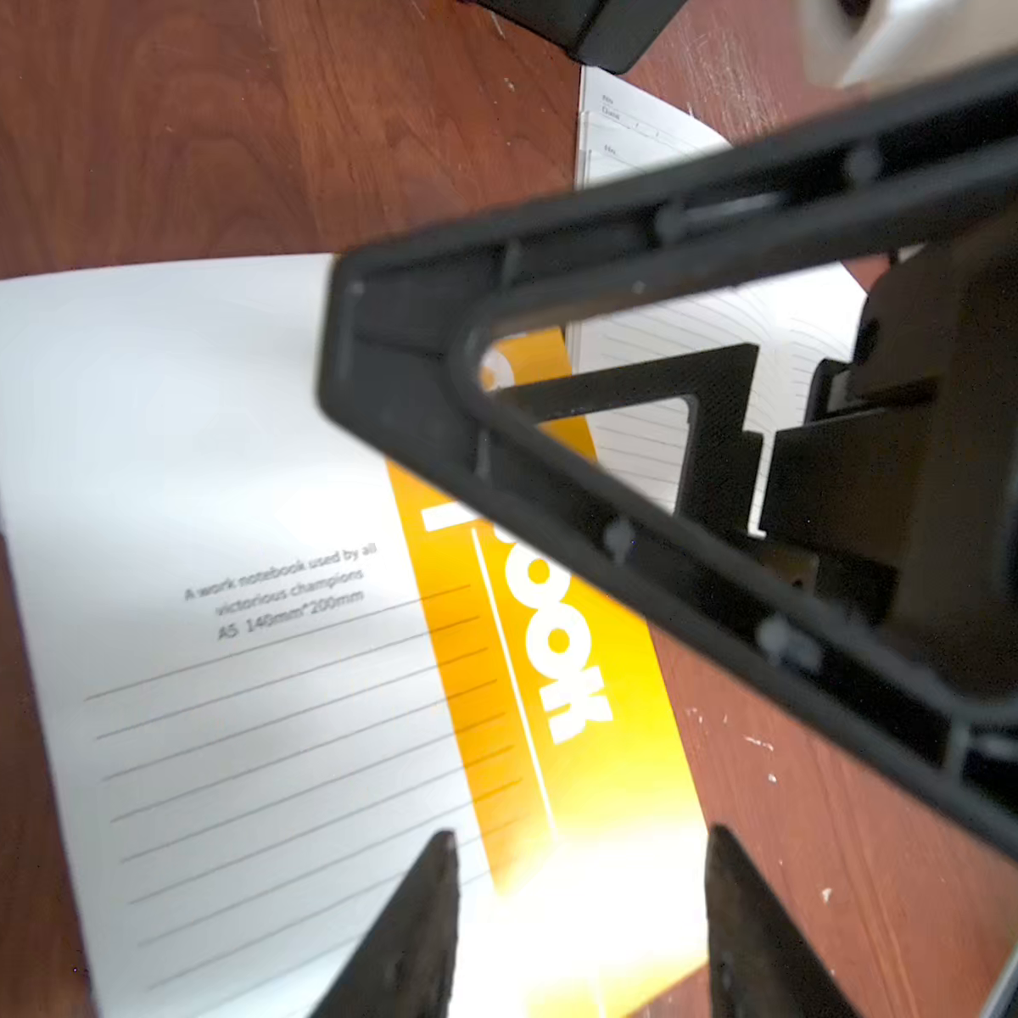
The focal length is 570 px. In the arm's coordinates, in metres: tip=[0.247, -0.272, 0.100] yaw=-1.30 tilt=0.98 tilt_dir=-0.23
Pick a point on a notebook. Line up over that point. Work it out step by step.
Notebook: at (324, 676)
Where the gripper would land: (408, 806)
Gap right in the picture: about -0.026 m
Gap up in the picture: about 0.032 m
Picture right, in the arm's axes = (cos(yaw), sin(yaw)) = (cos(-1.30), sin(-1.30)) = (0.267, -0.964)
Picture up, in the arm's axes = (-sin(yaw), cos(yaw)) = (0.964, 0.267)
Move = gap right * picture right + gap up * picture up = -0.026 * (0.267, -0.964) + 0.032 * (0.964, 0.267) = (0.024, 0.034) m
New position = tip + move = (0.247, -0.272) + (0.024, 0.034) = (0.271, -0.238) m
Length of the move = sqrt(0.024^2 + 0.034^2) = 0.042 m
Lined up to begin with (within 0.02 m)? 0.042 >= 0.02, so no
